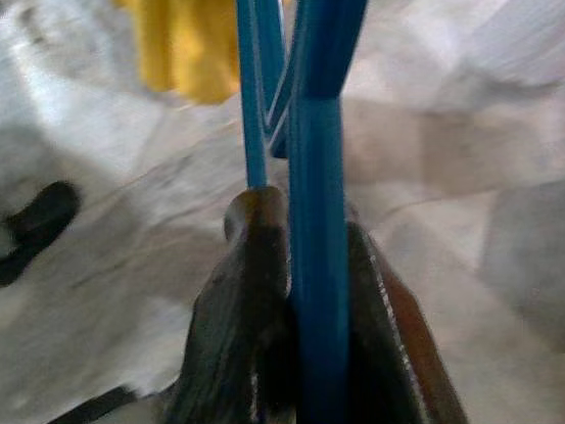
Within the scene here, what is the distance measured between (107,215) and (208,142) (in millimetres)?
212

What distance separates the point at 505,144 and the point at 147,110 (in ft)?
2.312

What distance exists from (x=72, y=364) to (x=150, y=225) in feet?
0.781

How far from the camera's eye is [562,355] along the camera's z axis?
2.753 feet

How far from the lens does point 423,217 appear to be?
0.804 meters

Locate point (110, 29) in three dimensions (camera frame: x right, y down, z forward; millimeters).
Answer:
(-334, -355, 799)

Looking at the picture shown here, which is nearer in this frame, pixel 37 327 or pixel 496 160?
pixel 37 327

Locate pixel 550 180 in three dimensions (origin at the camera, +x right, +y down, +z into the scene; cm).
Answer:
(53.9, -6.4, 85.0)

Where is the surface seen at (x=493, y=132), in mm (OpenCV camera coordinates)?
(429, -162, 853)

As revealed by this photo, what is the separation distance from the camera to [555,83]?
0.898 meters

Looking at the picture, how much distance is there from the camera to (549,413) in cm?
82.7

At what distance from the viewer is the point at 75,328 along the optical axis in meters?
0.643

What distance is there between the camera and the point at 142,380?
637 millimetres

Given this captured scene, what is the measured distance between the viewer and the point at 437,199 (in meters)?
0.814

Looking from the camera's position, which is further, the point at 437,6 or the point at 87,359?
the point at 437,6

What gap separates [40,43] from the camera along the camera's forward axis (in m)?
0.774

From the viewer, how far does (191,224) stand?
711 mm

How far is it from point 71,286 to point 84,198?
0.146 metres

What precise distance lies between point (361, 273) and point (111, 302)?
670mm

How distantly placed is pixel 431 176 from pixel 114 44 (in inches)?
26.04
